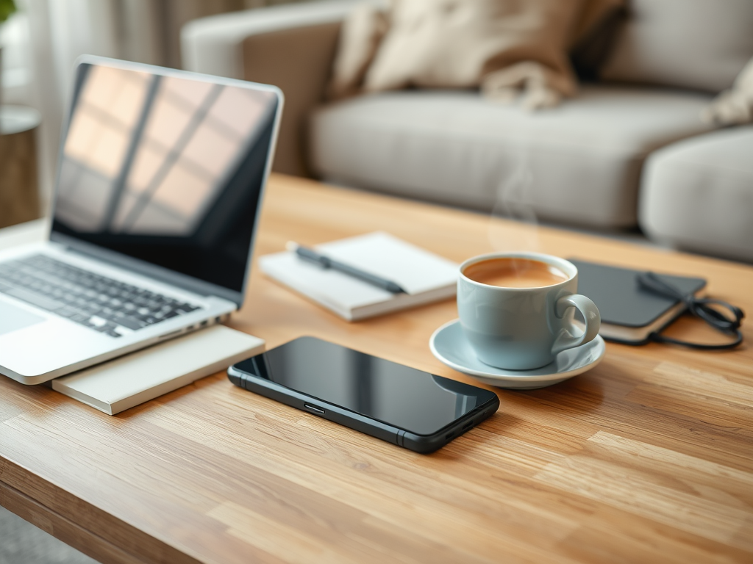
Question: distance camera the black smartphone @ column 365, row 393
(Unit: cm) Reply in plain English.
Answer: 74.3 cm or so.

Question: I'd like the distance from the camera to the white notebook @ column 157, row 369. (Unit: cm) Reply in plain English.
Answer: The depth is 78.1 cm.

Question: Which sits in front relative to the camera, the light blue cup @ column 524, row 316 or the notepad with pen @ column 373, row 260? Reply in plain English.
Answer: The light blue cup, it seems.

